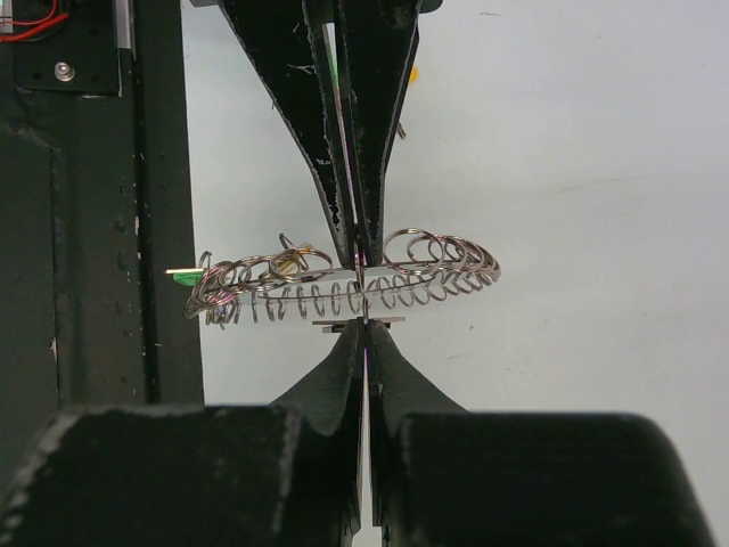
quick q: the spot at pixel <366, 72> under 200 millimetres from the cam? yes
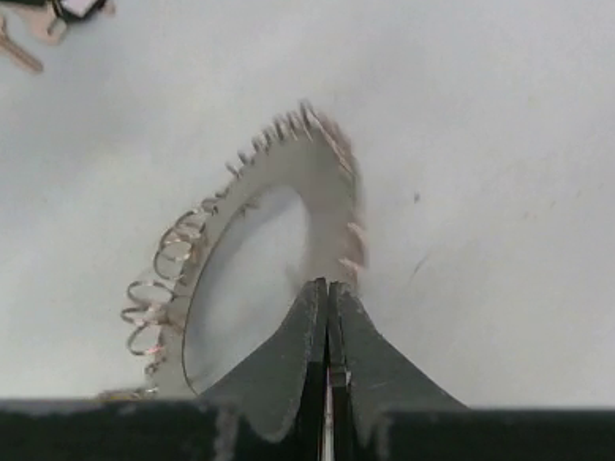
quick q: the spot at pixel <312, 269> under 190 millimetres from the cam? no
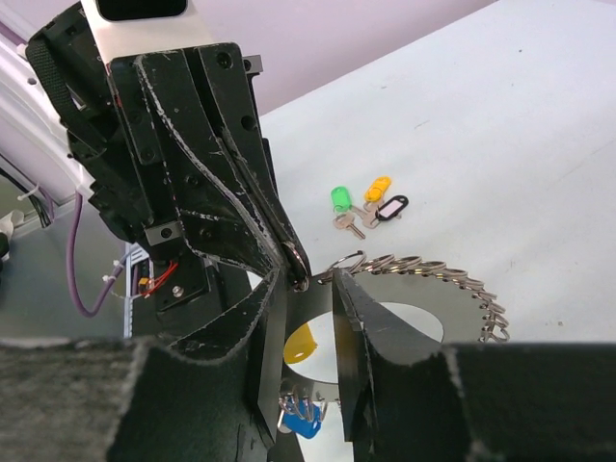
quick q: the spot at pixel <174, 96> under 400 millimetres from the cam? yes
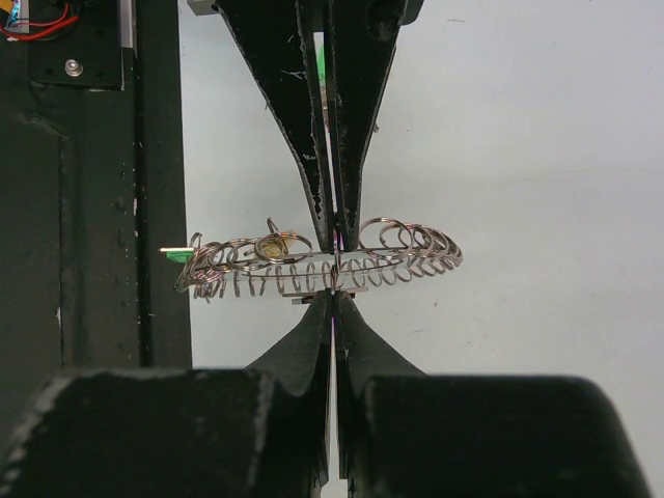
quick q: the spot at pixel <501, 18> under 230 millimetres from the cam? no
